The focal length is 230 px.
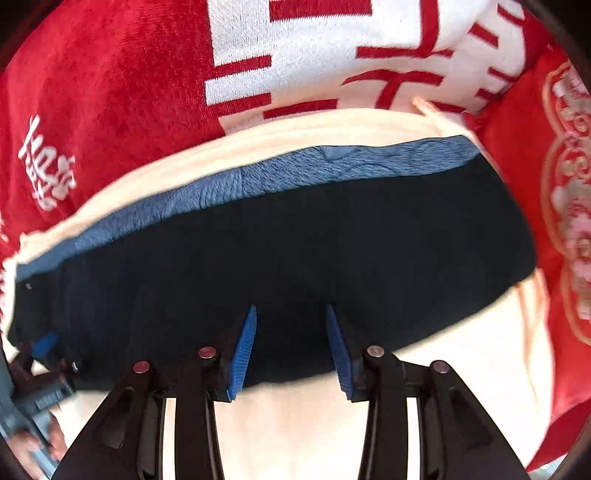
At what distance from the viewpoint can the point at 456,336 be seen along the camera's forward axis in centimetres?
12.3

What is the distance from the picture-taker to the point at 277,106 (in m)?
0.19

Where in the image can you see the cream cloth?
(492,363)

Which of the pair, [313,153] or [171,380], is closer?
[171,380]

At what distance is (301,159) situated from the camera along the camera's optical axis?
17.9cm

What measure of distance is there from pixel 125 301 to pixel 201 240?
0.09m

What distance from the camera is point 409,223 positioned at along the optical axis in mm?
153

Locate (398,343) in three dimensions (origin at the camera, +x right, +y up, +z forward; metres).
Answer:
(0.070, -0.059, 0.127)

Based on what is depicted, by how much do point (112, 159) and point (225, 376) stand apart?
27.3 centimetres

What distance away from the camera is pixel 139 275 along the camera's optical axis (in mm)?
166

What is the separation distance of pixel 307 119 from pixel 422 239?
15.0cm

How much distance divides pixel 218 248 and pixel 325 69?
0.601 feet

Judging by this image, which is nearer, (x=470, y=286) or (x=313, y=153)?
(x=470, y=286)

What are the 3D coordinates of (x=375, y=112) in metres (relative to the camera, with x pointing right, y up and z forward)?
(0.088, 0.142, 0.190)

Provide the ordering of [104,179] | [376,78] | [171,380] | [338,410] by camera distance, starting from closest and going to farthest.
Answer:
[171,380]
[338,410]
[376,78]
[104,179]

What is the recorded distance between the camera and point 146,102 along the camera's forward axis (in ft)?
0.48

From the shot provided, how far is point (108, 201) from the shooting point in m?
0.21

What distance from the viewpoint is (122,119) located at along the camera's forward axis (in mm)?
153
